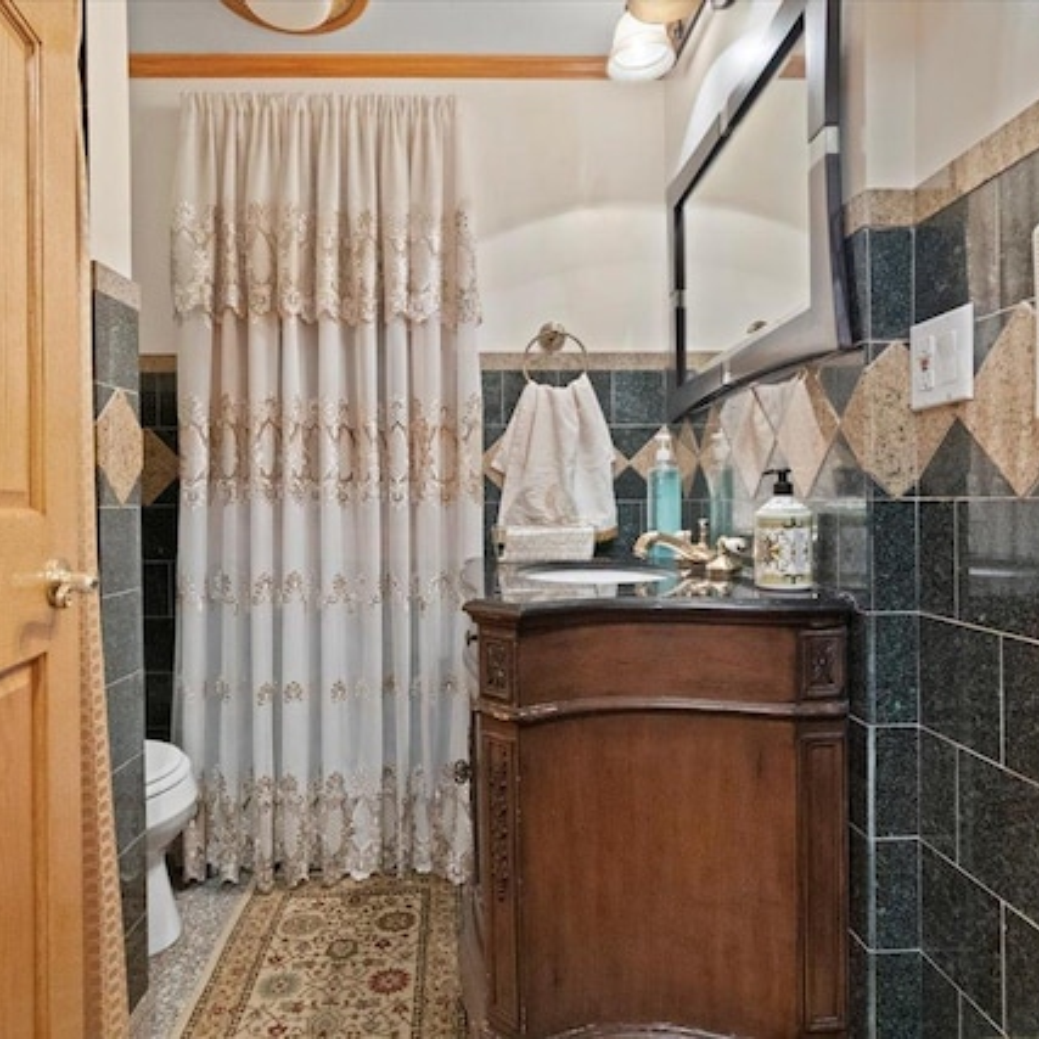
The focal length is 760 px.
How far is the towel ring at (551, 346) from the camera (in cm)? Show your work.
Edges: (522, 353), (588, 353)
Real size ≈ 19.7 cm
Size in pixels = 588 − 522 = 66 px
Depth = focal length × real size / size in pixels = 760 × 19.7 / 66 = 226.8 cm
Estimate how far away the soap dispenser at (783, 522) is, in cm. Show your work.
Edges: (787, 467), (781, 591)
Real size ≈ 21.4 cm
Size in pixels = √((787 − 781)² + (591 − 467)²) = 124 px
Depth = focal length × real size / size in pixels = 760 × 21.4 / 124 = 131.2 cm
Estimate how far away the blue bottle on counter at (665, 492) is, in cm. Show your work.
Edges: (664, 426), (664, 560)
Real size ≈ 37.4 cm
Size in pixels = 560 − 426 = 134 px
Depth = focal length × real size / size in pixels = 760 × 37.4 / 134 = 212.1 cm
